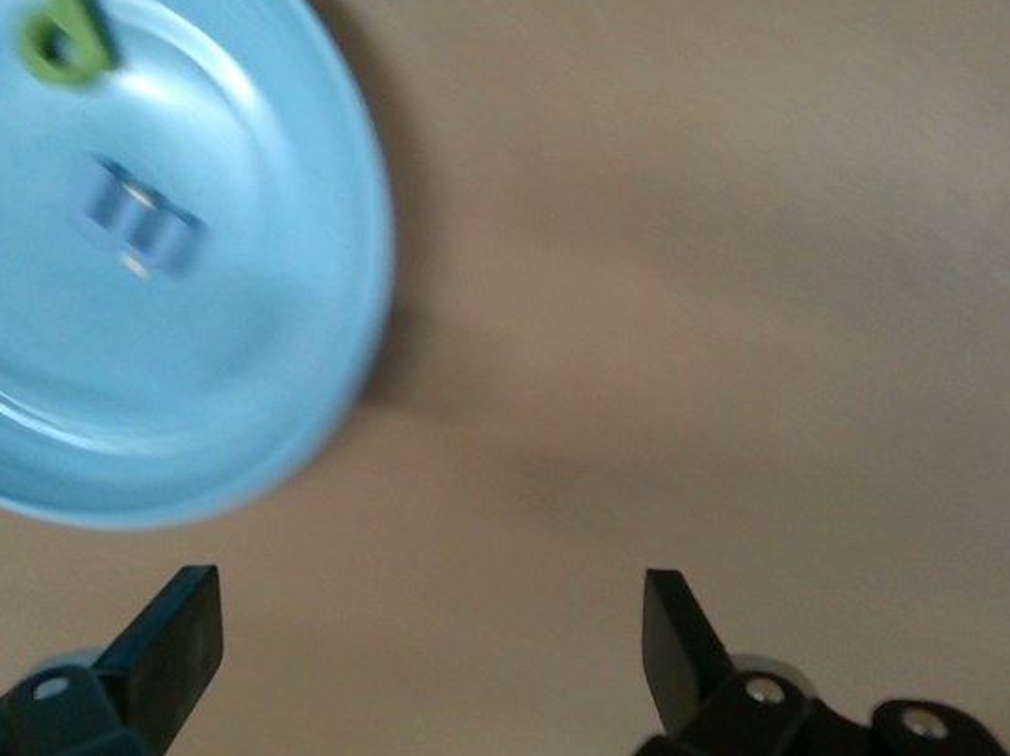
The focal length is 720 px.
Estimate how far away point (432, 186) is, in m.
0.225
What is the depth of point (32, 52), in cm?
21.1
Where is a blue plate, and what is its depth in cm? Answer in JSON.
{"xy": [86, 375], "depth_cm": 24.6}
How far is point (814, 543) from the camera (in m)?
0.255
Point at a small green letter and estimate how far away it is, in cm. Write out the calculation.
Location: (65, 47)
Edges: (19, 40), (95, 9)
Apparent size = √((95 - 19)² + (40 - 9)²) = 82 px
Physical size ≈ 2.4 cm
Distance = focal length · physical size / apparent size = 720 · 2.4 / 82 = 21.1 cm
